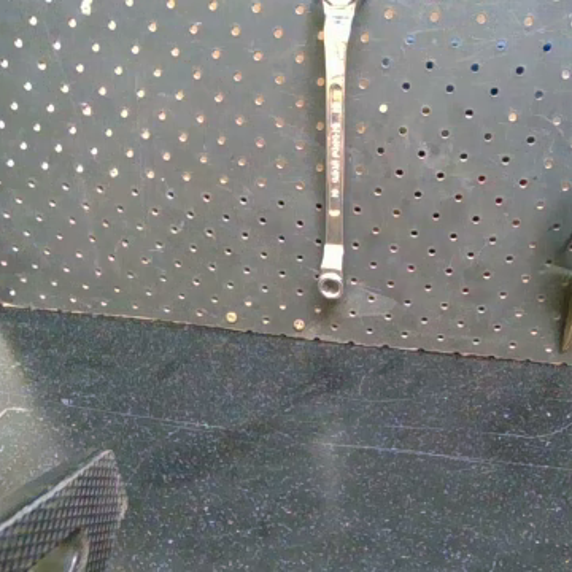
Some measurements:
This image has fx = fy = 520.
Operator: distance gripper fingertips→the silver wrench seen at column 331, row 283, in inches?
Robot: From the end effector fingertips to the silver wrench seen at column 331, row 283 it is 10.9 in.
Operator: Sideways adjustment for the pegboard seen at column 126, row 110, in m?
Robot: Lining my fingers up with the pegboard seen at column 126, row 110 takes a sideways move of 0.169 m to the left.
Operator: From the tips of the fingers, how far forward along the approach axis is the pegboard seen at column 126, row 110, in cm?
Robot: The pegboard seen at column 126, row 110 lies ahead of the gripper tips, along the gripper axis, by 27.0 cm.
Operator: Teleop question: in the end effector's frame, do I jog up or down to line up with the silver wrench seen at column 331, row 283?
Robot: In the tool frame, the vertical direction toward the silver wrench seen at column 331, row 283 is down.
